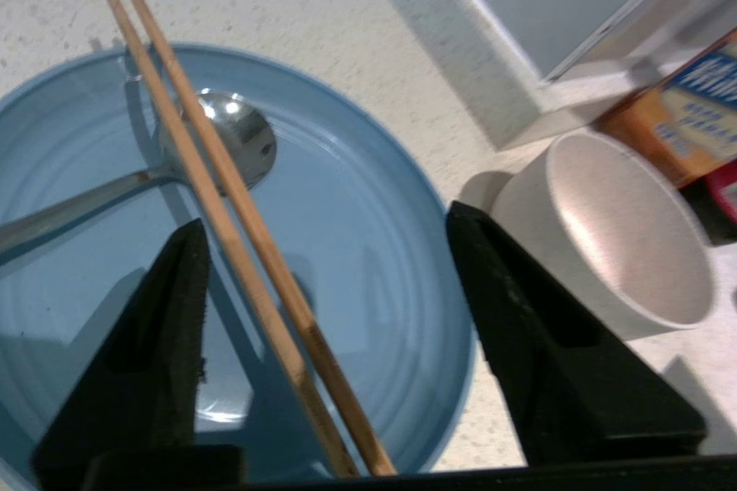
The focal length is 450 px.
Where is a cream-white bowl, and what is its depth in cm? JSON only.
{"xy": [620, 234], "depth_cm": 26.9}
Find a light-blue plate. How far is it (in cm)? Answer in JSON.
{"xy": [359, 227], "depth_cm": 21.7}
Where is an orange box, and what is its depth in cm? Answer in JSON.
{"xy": [682, 117], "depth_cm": 31.3}
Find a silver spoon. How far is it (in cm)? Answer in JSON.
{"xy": [249, 141], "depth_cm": 20.2}
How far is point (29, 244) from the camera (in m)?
0.16
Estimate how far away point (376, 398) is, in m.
0.18
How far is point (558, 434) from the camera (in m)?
0.09
